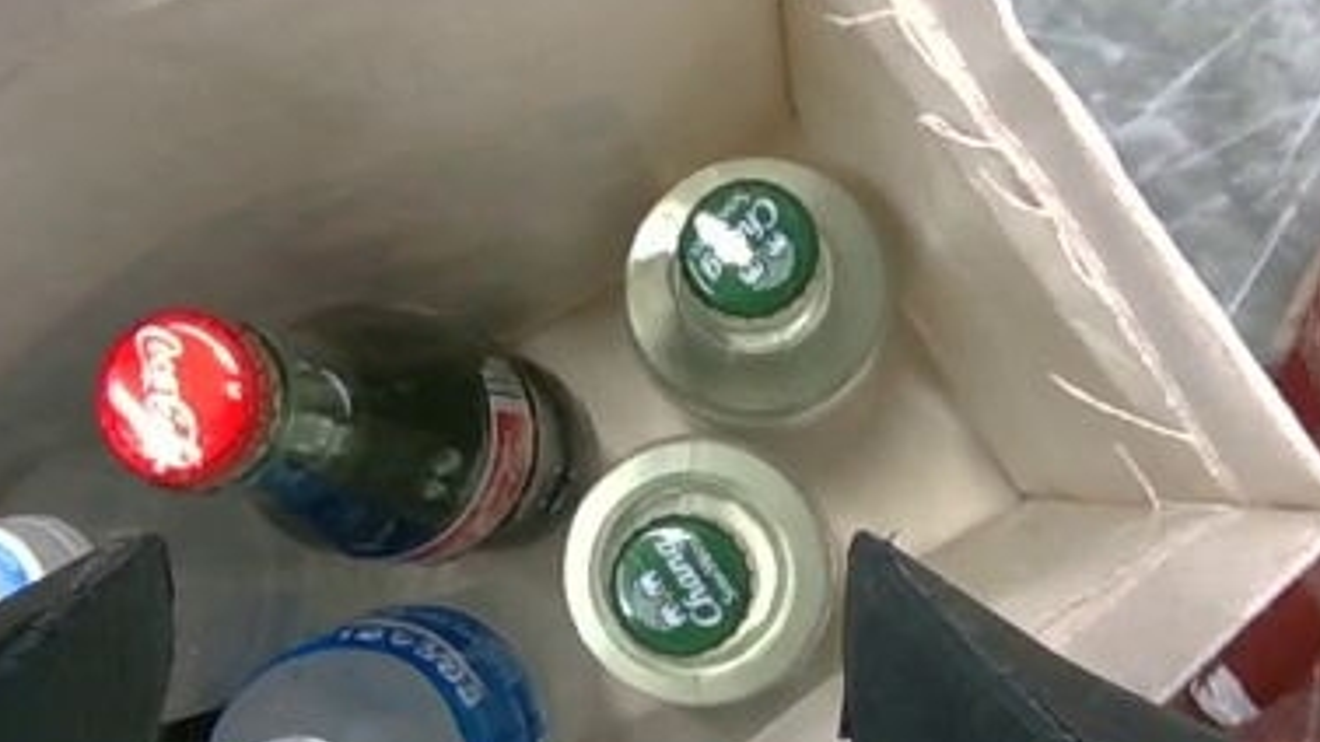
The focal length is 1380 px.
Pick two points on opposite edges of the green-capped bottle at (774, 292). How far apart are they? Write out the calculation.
True size ≈ 5.9 cm
Edges: (628, 292), (887, 292)
Size in pixels = 887 - 628 = 259 px
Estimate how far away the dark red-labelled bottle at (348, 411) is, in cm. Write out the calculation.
True size ≈ 4.8 cm
Edges: (329, 546), (363, 307)
Size in pixels = √((363 - 329)² + (546 - 307)²) = 241 px
Distance from the camera = focal length · true size / size in pixels = 1380 · 4.8 / 241 = 27.5 cm
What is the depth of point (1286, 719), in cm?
35.9
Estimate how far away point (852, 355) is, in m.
0.31
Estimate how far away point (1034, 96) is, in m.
0.18
